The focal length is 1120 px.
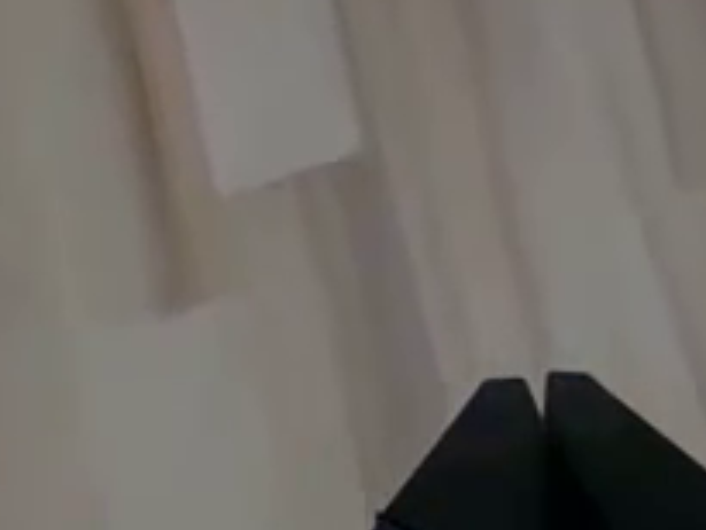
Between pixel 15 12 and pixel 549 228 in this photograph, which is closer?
pixel 549 228

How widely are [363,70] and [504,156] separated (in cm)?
4.3

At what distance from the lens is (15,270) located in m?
0.31

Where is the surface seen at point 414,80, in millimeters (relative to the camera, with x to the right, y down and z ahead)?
(15, -46, 277)

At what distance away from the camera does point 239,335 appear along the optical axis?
0.29m

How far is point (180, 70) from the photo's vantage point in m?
0.30

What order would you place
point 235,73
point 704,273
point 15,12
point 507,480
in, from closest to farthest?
point 507,480
point 704,273
point 235,73
point 15,12

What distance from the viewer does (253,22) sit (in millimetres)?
292

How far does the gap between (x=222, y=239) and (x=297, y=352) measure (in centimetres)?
3.6

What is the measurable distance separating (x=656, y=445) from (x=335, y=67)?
0.681ft

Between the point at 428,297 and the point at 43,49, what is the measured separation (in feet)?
0.43

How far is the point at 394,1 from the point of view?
279mm

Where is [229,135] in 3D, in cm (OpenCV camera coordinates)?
(-3.2, -3.4, 29.2)

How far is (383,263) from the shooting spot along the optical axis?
27.7 cm

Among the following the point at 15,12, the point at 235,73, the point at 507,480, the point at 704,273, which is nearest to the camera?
the point at 507,480

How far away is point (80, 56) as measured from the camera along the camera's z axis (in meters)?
0.31

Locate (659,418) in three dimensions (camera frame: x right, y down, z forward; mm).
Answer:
(70, 35, 254)

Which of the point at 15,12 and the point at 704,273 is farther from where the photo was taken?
the point at 15,12

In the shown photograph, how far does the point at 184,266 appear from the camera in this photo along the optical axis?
0.29m

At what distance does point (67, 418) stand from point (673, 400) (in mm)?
157

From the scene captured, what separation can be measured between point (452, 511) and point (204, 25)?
238 mm

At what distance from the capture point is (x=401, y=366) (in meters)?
0.27

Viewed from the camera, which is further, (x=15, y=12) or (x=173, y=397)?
(x=15, y=12)
